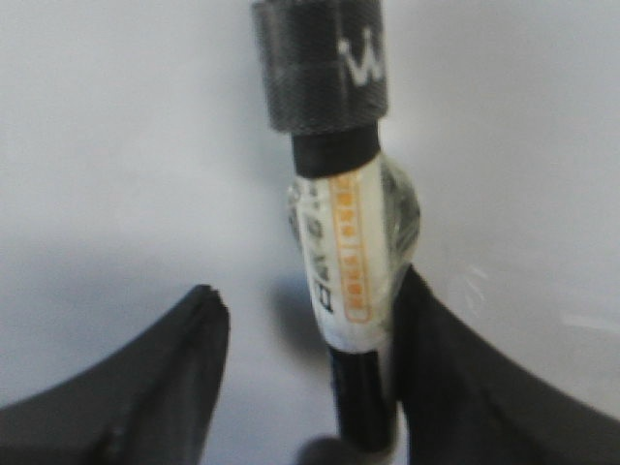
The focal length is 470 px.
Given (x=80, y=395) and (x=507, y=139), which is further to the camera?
(x=507, y=139)

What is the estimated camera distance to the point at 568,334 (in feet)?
0.391

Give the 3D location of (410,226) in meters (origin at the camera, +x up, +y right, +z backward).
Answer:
(-0.003, 0.021, -0.101)

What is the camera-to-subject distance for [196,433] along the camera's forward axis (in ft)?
0.330

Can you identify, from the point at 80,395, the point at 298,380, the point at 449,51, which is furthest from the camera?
the point at 298,380

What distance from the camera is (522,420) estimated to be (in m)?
0.064

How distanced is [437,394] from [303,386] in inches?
2.59

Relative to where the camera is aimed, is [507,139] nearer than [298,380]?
Yes

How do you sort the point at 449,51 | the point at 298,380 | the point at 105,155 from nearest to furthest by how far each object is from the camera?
the point at 449,51 < the point at 105,155 < the point at 298,380

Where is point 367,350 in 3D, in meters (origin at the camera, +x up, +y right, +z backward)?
(-0.028, 0.012, -0.097)

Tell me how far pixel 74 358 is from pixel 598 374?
0.155 metres

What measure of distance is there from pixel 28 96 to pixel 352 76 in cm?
8.7

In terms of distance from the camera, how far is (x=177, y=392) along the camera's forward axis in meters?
0.088

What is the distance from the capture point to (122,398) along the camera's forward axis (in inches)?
2.76

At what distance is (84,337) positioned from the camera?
0.498 ft

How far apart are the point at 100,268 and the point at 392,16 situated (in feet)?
0.340

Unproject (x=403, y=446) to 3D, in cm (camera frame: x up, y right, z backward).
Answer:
(-6.1, 2.4, -12.4)

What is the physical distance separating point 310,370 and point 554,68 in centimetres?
10.0

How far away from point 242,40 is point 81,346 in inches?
4.41

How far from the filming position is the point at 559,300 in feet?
0.379

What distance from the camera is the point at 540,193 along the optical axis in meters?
0.105

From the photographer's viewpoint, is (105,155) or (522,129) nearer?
(522,129)

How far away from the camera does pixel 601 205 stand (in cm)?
10.4
